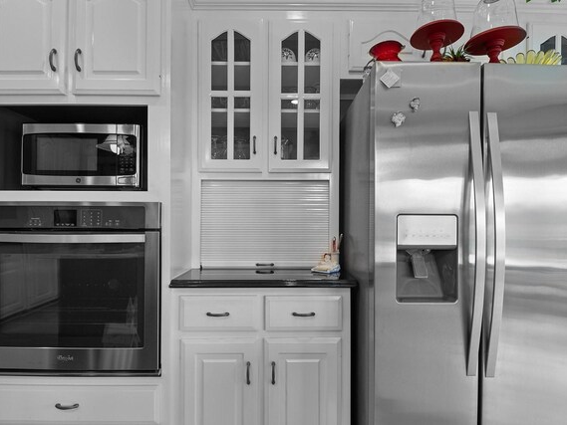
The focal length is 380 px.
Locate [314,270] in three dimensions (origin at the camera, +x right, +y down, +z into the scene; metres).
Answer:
(0.17, 0.32, 2.05)

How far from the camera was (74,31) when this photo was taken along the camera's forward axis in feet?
5.60

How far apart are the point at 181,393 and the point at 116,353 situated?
358mm

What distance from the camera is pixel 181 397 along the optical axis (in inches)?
69.7

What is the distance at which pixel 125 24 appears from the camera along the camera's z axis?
5.57ft

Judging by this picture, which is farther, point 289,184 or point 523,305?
point 289,184

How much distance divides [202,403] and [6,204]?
1282mm

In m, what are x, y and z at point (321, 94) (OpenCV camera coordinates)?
(0.22, -0.69, 2.18)

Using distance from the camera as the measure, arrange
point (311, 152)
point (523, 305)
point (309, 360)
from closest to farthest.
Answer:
point (523, 305) → point (309, 360) → point (311, 152)

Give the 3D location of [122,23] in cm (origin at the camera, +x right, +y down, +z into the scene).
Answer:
(-73, -85, 170)

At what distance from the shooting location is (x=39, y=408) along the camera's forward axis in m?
1.70

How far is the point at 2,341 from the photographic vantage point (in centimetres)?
171

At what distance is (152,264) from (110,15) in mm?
1141

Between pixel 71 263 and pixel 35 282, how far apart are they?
0.18 meters

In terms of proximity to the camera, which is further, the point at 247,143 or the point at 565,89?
the point at 247,143

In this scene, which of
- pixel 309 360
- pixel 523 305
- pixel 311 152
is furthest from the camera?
pixel 311 152

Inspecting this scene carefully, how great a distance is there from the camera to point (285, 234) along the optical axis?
2289mm

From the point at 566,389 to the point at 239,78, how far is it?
217cm

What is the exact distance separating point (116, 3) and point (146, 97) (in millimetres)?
435

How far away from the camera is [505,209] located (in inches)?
58.4

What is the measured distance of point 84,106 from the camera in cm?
182

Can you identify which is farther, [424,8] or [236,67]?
[236,67]

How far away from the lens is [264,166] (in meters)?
2.17
